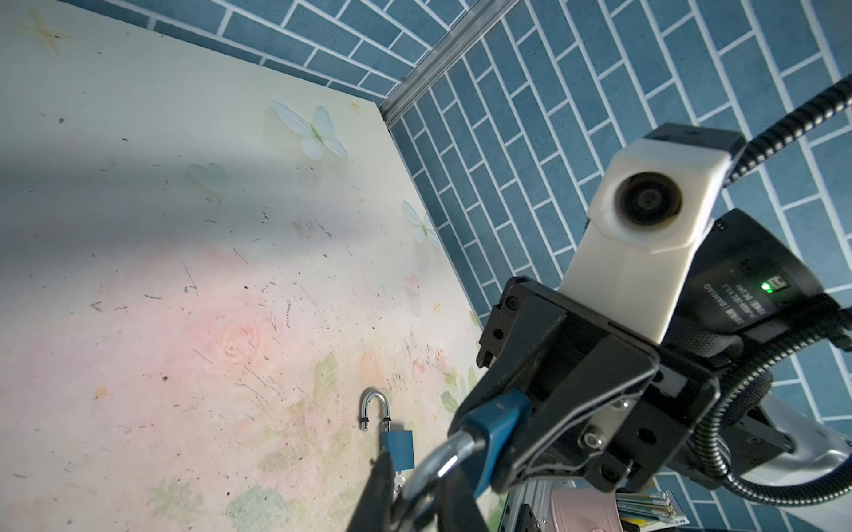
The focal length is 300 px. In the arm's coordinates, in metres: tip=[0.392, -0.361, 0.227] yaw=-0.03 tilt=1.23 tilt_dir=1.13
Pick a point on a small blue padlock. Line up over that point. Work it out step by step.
Small blue padlock: at (395, 440)
Spot straight below the gripper: (187, 487)
Gap right in the picture ≈ 0.190 m
Gap up in the picture ≈ 0.046 m
Picture right, in the arm's axes = (cos(yaw), sin(yaw)) = (cos(-0.03), sin(-0.03)) = (1.000, -0.030)
Picture up, in the arm's axes = (-sin(yaw), cos(yaw)) = (0.030, 1.000)
Move = gap right * picture right + gap up * picture up = 0.190 * (1.000, -0.030) + 0.046 * (0.030, 1.000) = (0.191, 0.040) m
New position = tip + move = (0.392, -0.361) + (0.191, 0.040) = (0.583, -0.321) m
Distance to move = sqrt(0.191^2 + 0.040^2) = 0.195 m
Lined up to begin with (within 0.02 m)? 0.195 >= 0.02, so no
